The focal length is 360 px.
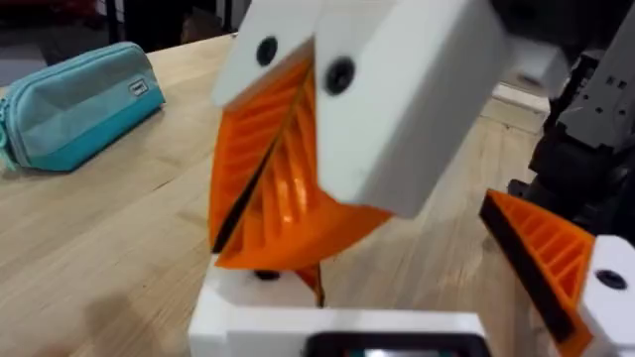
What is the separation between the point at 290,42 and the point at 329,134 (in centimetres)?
4.8

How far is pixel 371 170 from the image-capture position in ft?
0.333

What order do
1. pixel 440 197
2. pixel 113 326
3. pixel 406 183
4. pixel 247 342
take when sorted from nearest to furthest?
1. pixel 247 342
2. pixel 406 183
3. pixel 113 326
4. pixel 440 197

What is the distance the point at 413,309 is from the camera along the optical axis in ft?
1.108

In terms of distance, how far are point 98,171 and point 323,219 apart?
38.4cm

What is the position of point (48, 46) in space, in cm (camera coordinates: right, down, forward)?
(-178.8, -91.3, 242.2)

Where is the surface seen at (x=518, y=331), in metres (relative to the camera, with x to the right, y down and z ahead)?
(0.192, 0.141, 0.339)

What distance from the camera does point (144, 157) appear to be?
44.4cm

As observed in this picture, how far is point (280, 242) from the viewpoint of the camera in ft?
0.411

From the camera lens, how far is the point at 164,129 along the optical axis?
0.504 meters

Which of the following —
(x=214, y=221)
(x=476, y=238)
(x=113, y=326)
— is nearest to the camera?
(x=214, y=221)

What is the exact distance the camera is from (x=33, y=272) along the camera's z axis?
11.61 inches

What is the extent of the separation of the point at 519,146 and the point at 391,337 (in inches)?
28.51

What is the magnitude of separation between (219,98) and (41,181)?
328 millimetres

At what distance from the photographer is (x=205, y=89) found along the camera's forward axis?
24.71 inches

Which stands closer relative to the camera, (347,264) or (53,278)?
(53,278)

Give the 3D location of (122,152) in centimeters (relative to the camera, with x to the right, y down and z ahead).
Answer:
(-23.6, -3.7, 44.4)

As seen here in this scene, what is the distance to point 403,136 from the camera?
101 millimetres

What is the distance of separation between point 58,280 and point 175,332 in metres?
0.109

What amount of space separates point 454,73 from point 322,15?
5.0 centimetres

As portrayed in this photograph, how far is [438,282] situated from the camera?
371mm

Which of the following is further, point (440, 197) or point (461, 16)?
point (440, 197)
